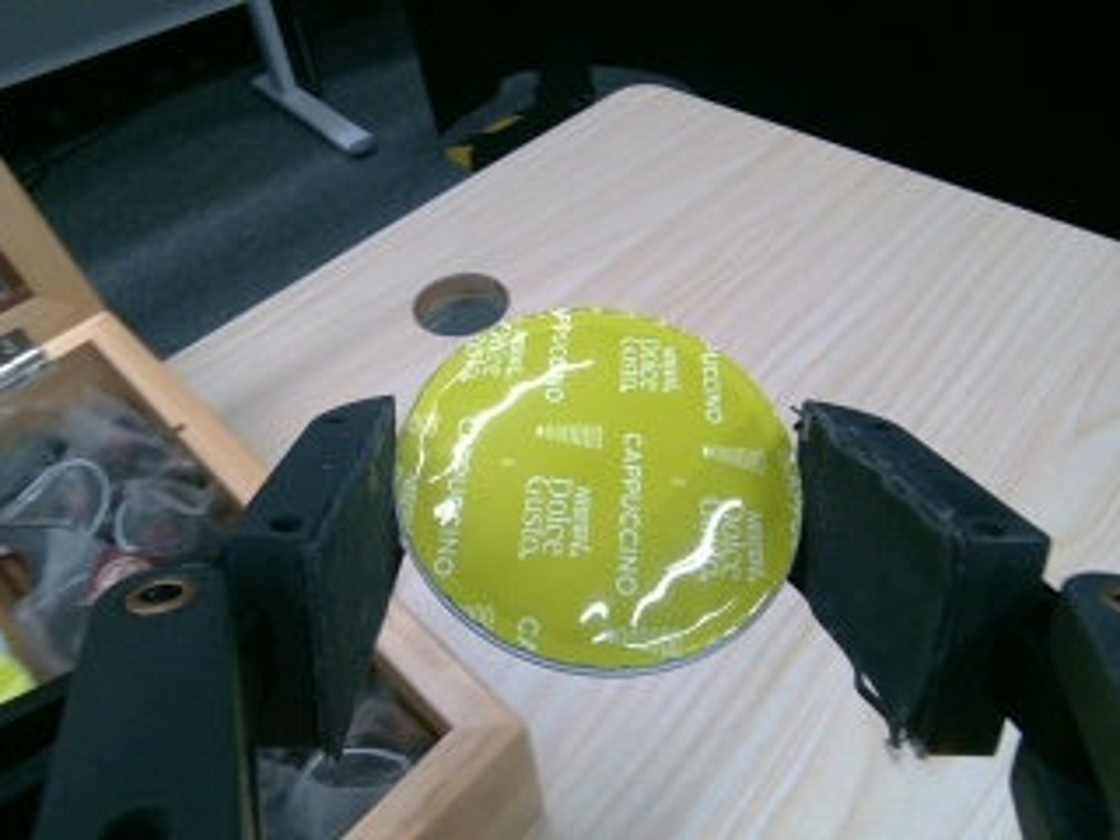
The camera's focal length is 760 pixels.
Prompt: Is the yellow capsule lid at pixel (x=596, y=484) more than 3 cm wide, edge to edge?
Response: yes

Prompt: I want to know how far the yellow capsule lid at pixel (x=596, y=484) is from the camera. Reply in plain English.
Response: Seen from the camera, the yellow capsule lid at pixel (x=596, y=484) lies at a depth of 8.3 cm.

